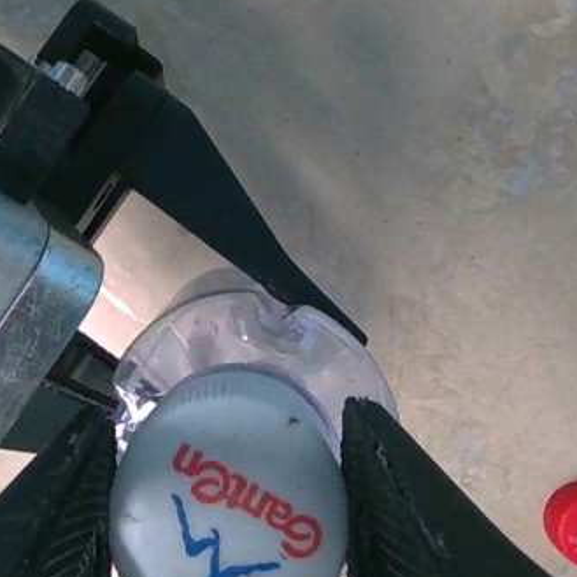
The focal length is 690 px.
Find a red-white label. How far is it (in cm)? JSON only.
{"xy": [216, 484], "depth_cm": 8.7}
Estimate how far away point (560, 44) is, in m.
0.267
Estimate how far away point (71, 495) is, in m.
0.072
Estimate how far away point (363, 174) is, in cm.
27.4
